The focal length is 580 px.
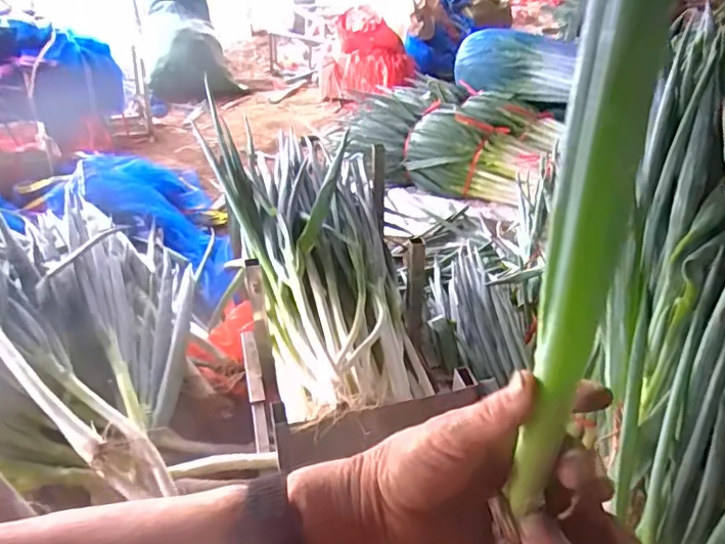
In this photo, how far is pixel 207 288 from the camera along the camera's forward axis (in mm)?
1443

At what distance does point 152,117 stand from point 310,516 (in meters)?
2.511

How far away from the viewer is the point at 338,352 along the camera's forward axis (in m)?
0.852

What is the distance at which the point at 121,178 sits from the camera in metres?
1.713

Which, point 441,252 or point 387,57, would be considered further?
point 387,57

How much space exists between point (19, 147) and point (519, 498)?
2.040 metres

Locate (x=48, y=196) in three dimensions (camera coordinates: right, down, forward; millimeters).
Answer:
(-882, -212, 1666)

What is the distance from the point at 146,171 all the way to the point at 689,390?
157.2 centimetres

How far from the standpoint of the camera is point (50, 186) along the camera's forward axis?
1704 mm

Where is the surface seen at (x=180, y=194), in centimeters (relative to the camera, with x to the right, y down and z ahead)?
(-56.2, -23.9, 181.2)

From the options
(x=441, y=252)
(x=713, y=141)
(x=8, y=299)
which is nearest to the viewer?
(x=713, y=141)

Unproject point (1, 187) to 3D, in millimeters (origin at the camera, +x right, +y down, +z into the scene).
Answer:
(-991, -232, 1633)

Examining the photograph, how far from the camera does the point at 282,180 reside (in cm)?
118.0

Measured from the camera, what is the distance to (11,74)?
85.25 inches

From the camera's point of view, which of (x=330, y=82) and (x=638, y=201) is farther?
(x=330, y=82)

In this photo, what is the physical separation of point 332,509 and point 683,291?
1.950 feet

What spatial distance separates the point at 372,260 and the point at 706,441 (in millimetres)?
570

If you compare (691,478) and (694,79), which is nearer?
(691,478)

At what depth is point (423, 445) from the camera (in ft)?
0.935

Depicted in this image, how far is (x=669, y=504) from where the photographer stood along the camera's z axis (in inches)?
26.30

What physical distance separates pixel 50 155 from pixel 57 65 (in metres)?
0.483

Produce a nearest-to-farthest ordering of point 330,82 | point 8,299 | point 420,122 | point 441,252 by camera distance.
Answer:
1. point 8,299
2. point 441,252
3. point 420,122
4. point 330,82

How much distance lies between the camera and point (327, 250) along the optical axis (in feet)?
3.398
